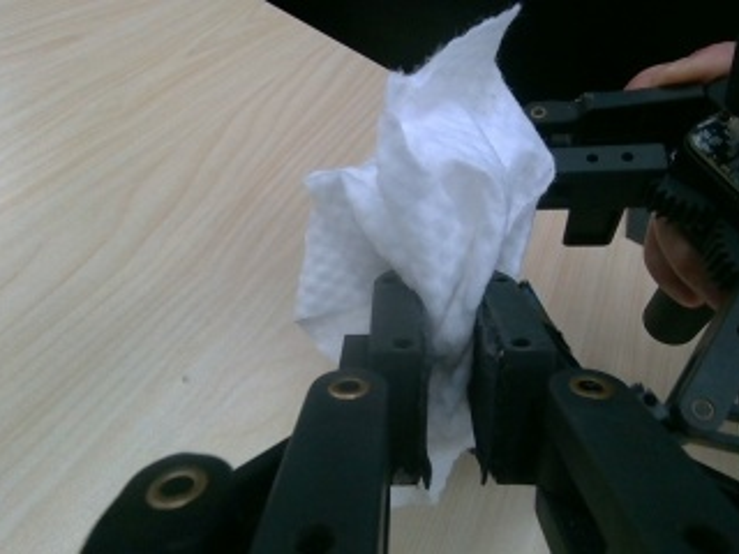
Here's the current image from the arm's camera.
depth reading for the surface at [19, 425]:
197mm
measured distance the surface at [148, 442] to the white wet wipe near [446, 183]:
175mm
range to the white wet wipe near [446, 183]:
93mm
